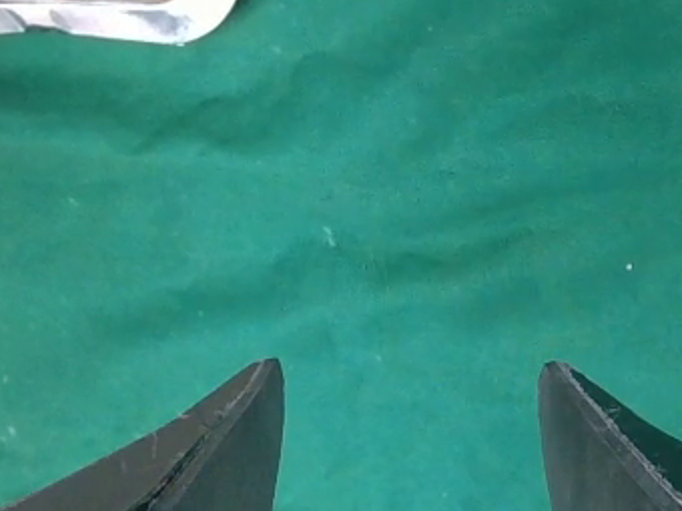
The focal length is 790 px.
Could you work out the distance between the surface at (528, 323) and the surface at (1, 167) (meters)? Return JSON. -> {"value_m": 0.209}
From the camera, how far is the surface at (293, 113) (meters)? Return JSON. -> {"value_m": 0.233}
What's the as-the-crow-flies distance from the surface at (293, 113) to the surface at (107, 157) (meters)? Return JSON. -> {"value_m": 0.070}
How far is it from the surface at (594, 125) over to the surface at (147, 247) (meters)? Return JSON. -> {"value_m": 0.172}
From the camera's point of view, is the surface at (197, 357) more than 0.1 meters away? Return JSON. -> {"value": true}
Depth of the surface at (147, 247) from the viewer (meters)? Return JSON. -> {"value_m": 0.298}
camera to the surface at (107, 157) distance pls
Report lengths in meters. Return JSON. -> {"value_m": 0.265}
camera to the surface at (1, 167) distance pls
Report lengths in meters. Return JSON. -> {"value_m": 0.314}
